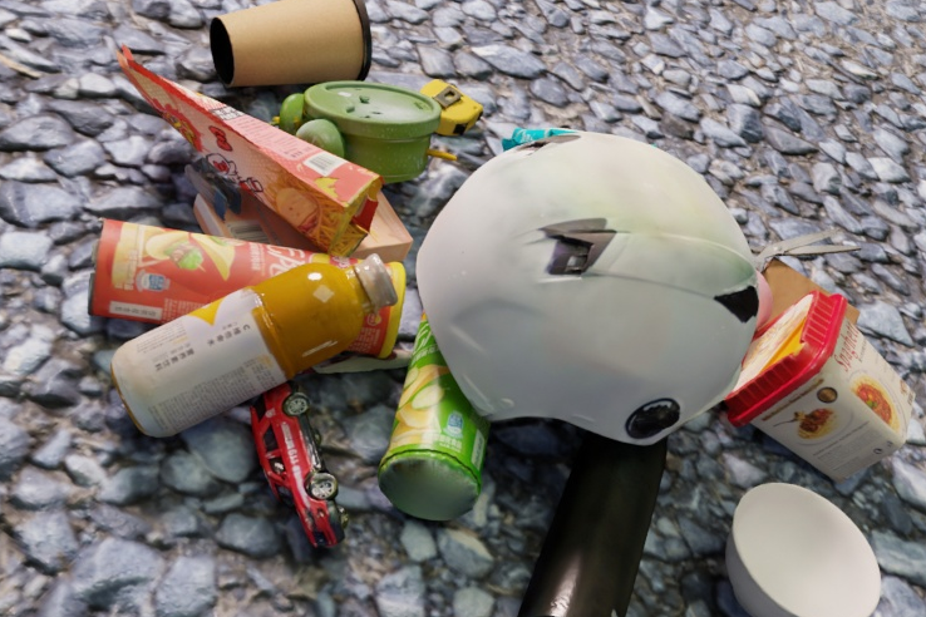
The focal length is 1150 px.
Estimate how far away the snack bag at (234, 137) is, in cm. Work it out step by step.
Edges: (118, 63), (380, 195)
Real size across the line of sight ≈ 22.2 cm
Size in the image = √((380 − 118)² + (195 − 63)²) = 293 px
Depth = focal length × real size ÷ size in the image = 1150 × 22.2 ÷ 293 = 87.1 cm
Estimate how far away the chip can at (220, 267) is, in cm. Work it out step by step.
Edges: (96, 267), (402, 313)
Real size across the line of sight ≈ 22.1 cm
Size in the image = √((402 − 96)² + (313 − 267)²) = 309 px
Depth = focal length × real size ÷ size in the image = 1150 × 22.1 ÷ 309 = 82.2 cm
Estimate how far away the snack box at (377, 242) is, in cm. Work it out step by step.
Edges: (192, 207), (411, 236)
Real size across the line of sight ≈ 17.6 cm
Size in the image = √((411 − 192)² + (236 − 207)²) = 221 px
Depth = focal length × real size ÷ size in the image = 1150 × 17.6 ÷ 221 = 91.6 cm
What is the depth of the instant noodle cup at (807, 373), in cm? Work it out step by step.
Edges: (785, 310), (890, 455)
Real size across the line of sight ≈ 14.9 cm
Size in the image = √((890 − 785)² + (455 − 310)²) = 179 px
Depth = focal length × real size ÷ size in the image = 1150 × 14.9 ÷ 179 = 95.7 cm
